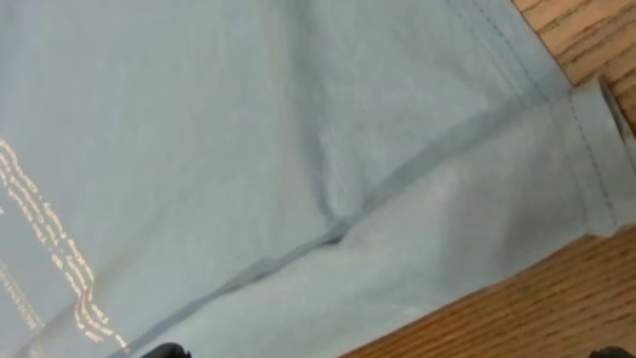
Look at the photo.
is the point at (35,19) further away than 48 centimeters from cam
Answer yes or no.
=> no
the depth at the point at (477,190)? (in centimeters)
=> 18.3 centimeters
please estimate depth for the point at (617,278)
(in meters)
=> 0.167 meters
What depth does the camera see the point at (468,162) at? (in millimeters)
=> 182 millimeters
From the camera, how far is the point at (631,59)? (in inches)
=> 5.9 inches
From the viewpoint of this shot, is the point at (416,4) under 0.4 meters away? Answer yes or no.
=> yes
